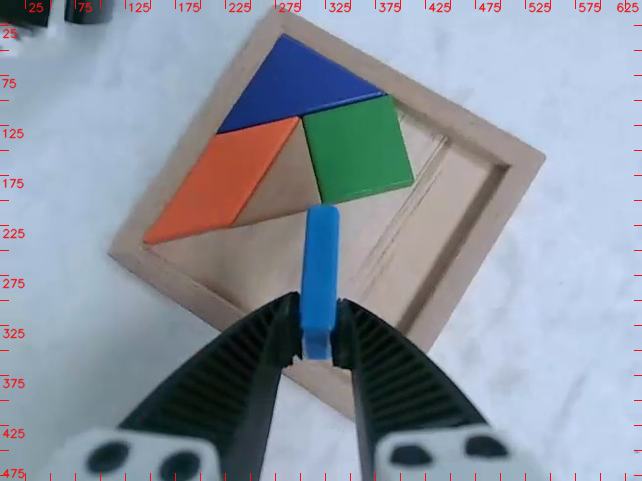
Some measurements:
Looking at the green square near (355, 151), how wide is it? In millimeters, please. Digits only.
37
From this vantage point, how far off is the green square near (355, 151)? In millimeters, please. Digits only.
180
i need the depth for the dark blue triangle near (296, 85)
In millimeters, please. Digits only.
184
